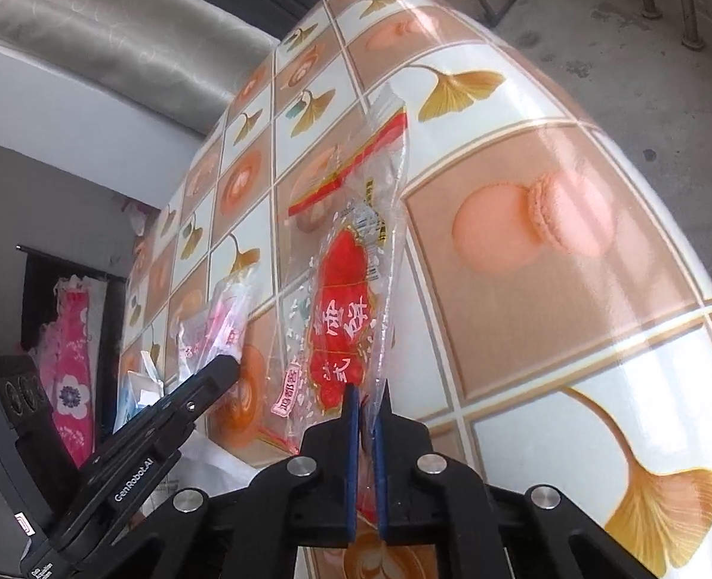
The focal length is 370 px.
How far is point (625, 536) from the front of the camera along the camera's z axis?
6.3 centimetres

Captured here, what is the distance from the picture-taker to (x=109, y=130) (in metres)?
0.733

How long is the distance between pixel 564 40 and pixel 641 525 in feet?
3.194

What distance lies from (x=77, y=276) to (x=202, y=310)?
2.326m

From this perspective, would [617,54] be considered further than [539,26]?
No

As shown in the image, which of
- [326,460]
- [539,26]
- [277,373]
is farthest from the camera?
[539,26]

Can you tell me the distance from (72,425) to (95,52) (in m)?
1.855

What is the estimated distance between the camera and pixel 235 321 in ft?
0.784

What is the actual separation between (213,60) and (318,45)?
1.707ft

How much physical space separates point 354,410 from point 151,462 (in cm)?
14.8

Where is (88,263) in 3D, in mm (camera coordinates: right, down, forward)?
(-1750, -189, 1936)

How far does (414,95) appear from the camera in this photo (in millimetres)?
183

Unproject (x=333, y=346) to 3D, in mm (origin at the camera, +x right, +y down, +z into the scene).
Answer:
(-9, 22, 141)

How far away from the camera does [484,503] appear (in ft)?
0.206

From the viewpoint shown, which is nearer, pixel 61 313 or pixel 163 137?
pixel 163 137

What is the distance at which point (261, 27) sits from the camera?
0.662 meters

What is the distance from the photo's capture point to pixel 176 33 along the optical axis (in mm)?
588

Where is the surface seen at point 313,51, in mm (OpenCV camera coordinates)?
(-45, -248, 323)

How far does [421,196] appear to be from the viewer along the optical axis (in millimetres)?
157

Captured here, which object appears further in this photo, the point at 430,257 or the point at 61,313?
the point at 61,313

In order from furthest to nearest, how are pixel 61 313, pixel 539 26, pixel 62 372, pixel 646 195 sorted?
pixel 61 313 > pixel 62 372 > pixel 539 26 > pixel 646 195

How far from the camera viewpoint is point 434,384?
127mm

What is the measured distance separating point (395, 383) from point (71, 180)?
2043mm
